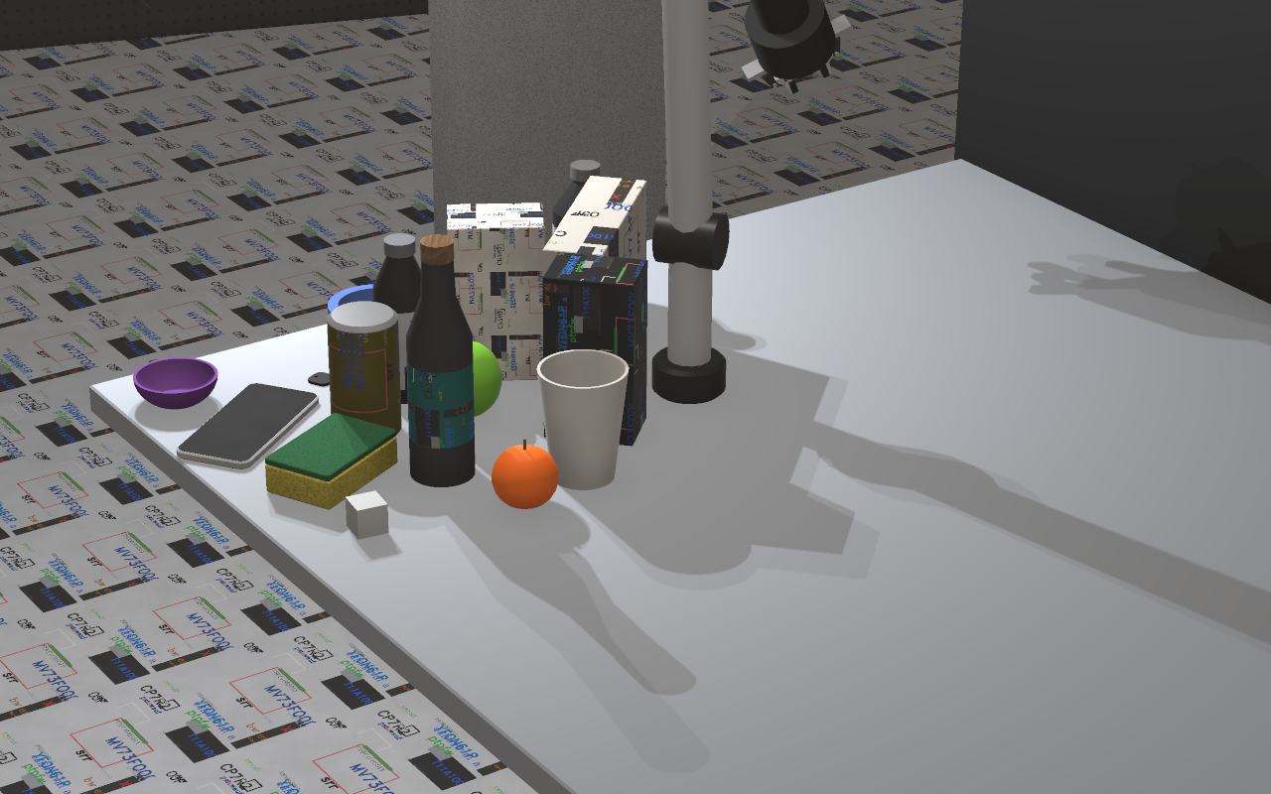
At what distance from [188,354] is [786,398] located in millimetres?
2103

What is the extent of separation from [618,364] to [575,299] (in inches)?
3.03

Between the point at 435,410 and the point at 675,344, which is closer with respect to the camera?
the point at 435,410

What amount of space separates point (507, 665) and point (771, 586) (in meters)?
0.258

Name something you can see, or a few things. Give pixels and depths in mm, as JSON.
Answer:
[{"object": "bottle", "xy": [440, 374], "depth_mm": 2657}, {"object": "sponge", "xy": [331, 461], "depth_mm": 2676}]

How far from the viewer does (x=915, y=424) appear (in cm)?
282.9

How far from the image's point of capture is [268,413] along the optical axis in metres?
2.824

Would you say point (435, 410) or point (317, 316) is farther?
point (317, 316)

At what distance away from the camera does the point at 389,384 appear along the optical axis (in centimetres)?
276.3

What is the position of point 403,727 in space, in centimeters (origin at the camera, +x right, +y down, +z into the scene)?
(-29.6, 42.2, 378.7)

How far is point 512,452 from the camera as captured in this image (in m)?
2.652

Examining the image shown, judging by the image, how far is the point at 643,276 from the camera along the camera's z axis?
108.46 inches

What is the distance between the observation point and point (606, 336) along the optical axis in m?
2.740

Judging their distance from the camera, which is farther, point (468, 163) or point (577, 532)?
point (468, 163)

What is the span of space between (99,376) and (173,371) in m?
1.873

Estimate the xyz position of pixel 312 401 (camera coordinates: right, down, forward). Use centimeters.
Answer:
(-31.0, 0.4, 284.8)

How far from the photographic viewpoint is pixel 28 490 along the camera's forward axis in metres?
4.365

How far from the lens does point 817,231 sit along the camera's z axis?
3256 mm
